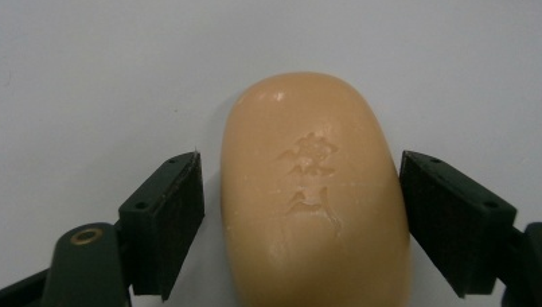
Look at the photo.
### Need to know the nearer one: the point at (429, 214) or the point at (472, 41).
the point at (429, 214)

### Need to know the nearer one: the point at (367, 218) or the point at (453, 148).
the point at (367, 218)

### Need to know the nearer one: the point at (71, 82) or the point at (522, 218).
the point at (522, 218)

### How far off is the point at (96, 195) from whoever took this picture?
Estimated at 11.2 cm.

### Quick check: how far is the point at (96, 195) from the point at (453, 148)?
It comes to 14.2 cm.

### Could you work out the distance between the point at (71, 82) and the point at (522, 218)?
It's about 19.3 cm.

